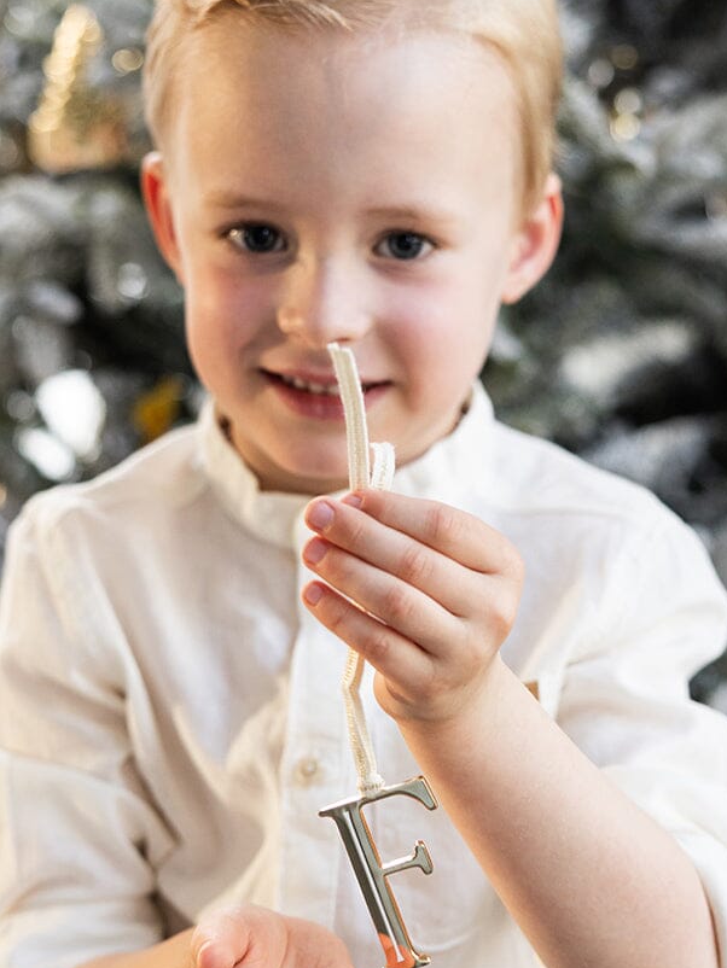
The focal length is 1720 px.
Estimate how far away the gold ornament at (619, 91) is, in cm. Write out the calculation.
Opposite edges: (612, 46), (622, 141)
Real size: about 8.8 cm
Size in pixels = sqrt((622 - 612)^2 + (141 - 46)^2) = 96 px
Depth = focal length * real size / size in pixels = 1720 * 8.8 / 96 = 157.7 cm
